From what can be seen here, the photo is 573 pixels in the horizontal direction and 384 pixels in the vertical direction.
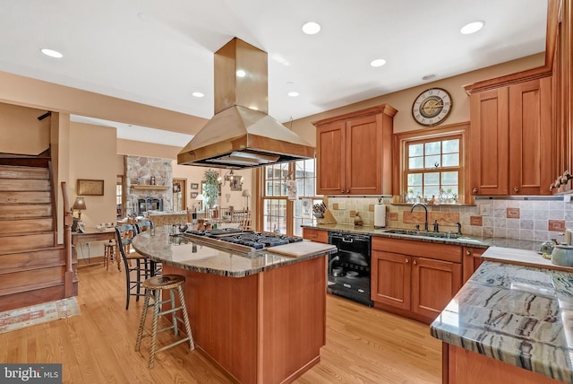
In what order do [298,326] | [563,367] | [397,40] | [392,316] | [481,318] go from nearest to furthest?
[563,367]
[481,318]
[298,326]
[397,40]
[392,316]

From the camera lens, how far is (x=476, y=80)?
297 cm

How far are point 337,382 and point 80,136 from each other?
633 centimetres

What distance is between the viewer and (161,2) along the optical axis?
6.51 ft

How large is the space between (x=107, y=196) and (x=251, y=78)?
490 cm

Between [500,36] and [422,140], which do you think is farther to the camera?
[422,140]

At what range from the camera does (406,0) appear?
1.96m

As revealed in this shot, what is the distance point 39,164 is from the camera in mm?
4973

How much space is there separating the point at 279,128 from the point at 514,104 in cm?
222

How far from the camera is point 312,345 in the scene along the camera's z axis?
215 centimetres

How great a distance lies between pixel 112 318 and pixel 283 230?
9.75ft

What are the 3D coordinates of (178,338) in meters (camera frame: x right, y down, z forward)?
(-1.03, 1.40, 2.54)

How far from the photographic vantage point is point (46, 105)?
3.41 m

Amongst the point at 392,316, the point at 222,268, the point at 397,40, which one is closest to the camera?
the point at 222,268

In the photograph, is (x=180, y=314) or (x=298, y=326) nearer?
(x=298, y=326)

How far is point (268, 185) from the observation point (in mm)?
5539

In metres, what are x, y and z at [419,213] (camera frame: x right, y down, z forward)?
(1.71, 0.28, 3.42)

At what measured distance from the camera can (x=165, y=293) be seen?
2.88 meters

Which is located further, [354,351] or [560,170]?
[354,351]

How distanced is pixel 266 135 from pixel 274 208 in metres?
3.28

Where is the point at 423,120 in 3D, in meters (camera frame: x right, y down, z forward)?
(1.74, -0.91, 3.38)

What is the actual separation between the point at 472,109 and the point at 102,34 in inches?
143

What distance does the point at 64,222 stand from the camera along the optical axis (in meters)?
3.60
